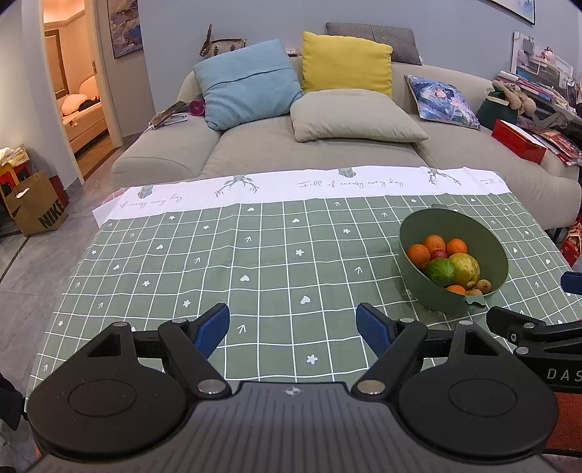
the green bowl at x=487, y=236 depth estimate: 388 millimeters.
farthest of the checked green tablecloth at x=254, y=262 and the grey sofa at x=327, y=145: The grey sofa.
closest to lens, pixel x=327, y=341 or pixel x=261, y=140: Pixel x=327, y=341.
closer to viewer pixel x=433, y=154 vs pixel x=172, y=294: Pixel x=172, y=294.
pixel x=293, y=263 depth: 466 millimeters.
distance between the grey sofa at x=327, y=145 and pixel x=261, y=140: 232 millimeters.
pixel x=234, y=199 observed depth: 633 millimeters.
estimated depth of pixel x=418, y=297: 368 millimeters.
